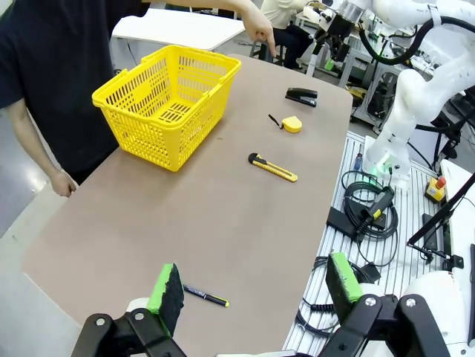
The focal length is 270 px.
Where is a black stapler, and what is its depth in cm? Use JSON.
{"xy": [302, 96], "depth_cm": 92.8}
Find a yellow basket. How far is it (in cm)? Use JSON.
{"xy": [169, 100], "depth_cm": 84.1}
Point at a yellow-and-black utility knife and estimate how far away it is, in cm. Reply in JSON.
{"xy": [272, 167], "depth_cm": 71.0}
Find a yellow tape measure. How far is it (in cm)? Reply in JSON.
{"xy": [291, 123], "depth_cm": 82.2}
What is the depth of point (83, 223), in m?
0.55
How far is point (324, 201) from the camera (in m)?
0.67
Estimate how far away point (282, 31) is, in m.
2.17
